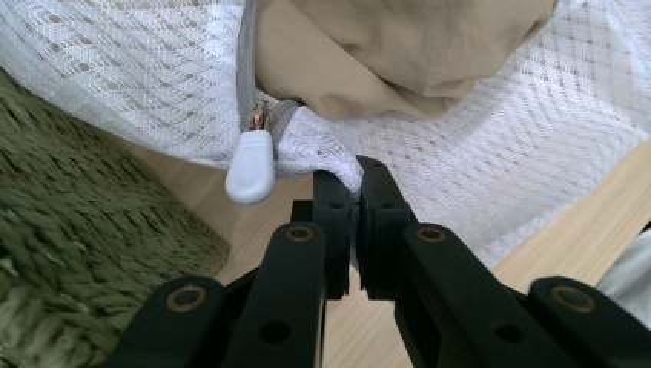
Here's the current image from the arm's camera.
**Question:** What depth would a depth sensor at the camera report for the spot at x=536, y=151, in centimetres? Format: JSON
**Answer:** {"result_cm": 14.6}

**Question:** So how far is the spot at x=579, y=278 from the spot at x=469, y=111, in centimetres? Format: JSON
**Answer:** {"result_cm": 11.8}

**Question:** Which is the closer of the two, the spot at x=562, y=195 or the spot at x=188, y=195? Format: JSON
**Answer:** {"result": "spot at x=562, y=195"}

**Question:** Quick one: how much further out is the spot at x=579, y=278 than the spot at x=168, y=207, in centimetres? Format: JSON
**Answer:** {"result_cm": 4.2}

